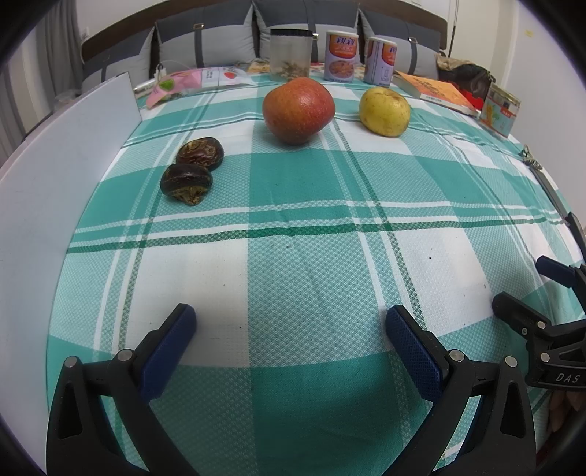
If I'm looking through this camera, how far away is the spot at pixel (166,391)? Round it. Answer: about 8 centimetres
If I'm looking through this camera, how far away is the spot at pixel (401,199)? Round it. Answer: about 16 centimetres
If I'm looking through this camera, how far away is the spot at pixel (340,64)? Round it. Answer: about 34 centimetres
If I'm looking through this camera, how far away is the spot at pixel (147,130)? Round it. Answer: about 26 centimetres
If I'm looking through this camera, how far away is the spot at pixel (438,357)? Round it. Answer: about 6 centimetres
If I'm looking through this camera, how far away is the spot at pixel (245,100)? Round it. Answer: about 29 centimetres
